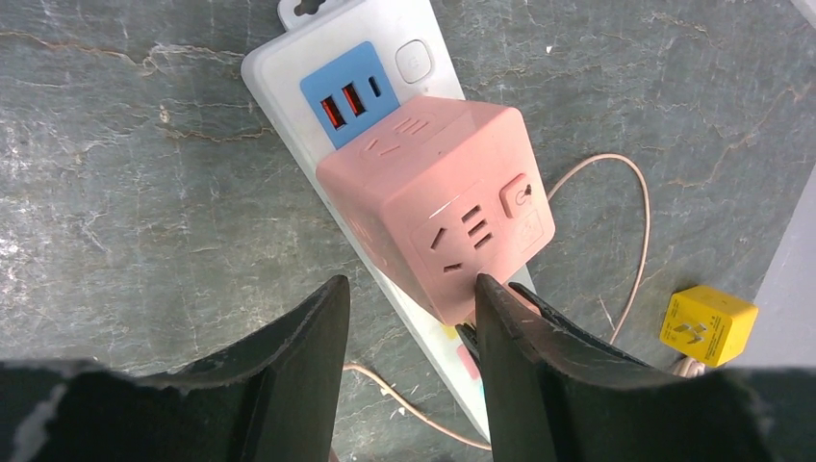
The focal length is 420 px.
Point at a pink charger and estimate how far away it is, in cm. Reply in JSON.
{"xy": [432, 182], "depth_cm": 12.4}
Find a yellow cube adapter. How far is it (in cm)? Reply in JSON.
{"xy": [709, 318], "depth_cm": 41.2}
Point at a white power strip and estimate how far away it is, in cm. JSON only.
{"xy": [389, 23], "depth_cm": 16.1}
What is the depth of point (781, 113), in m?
0.44
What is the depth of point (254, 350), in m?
0.08
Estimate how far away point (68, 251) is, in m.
0.16
